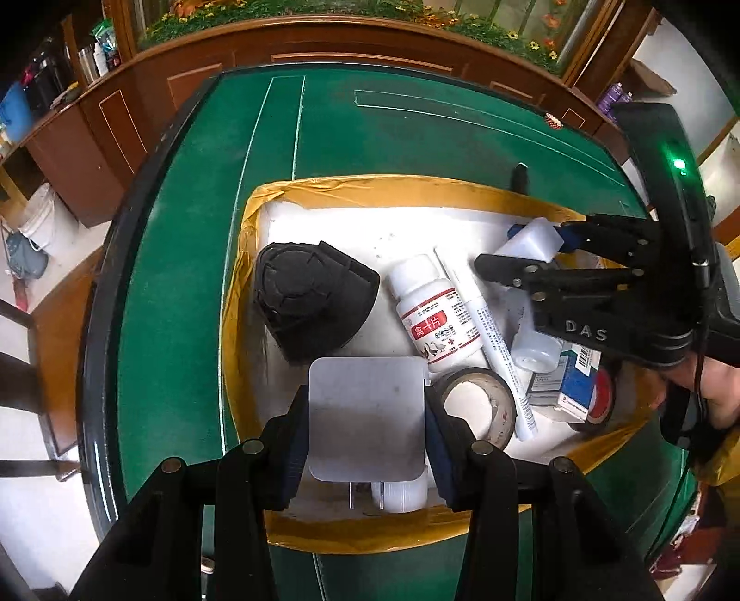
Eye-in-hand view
The point at 506,300 and the point at 167,409 differ in depth, and the closer of them is the point at 167,409.
distance from the point at 373,343 to the point at 490,423 is roughly 91 millimetres
Along the viewing axis, the point at 260,180 lies beyond the point at 373,343 by 39 millimetres.
The distance between the lens and the point at 333,321 is 139 millimetres.
The point at 333,321 and the point at 506,300 sit about 126 millimetres from each other.
The actual distance between the point at 260,180 and the point at 167,409 is close to 186 millimetres.
The camera sees the point at 176,385 at a depth of 144 millimetres.
